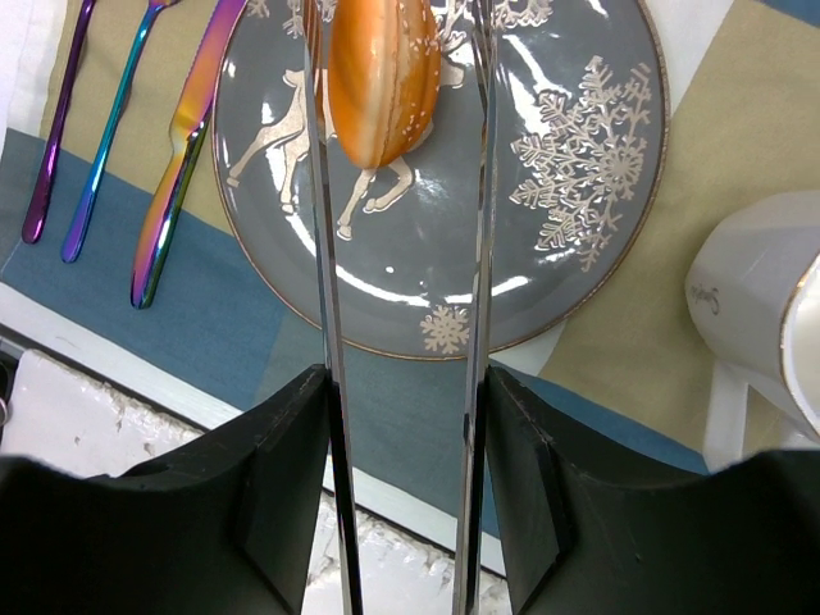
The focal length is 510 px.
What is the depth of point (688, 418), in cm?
25.1
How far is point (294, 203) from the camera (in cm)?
25.8
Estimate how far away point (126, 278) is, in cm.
29.5
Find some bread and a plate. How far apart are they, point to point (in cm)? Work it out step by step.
Bread: pixel (378, 78), depth: about 20.4 cm
Plate: pixel (538, 288), depth: about 24.2 cm
Offset across the image: about 11.2 cm
Depth offset = 24.2 - 20.4 = 3.8 cm
Total distance = sqrt(offset across the image^2 + depth offset^2) = sqrt(11.2^2 + 3.8^2) = 11.8 cm
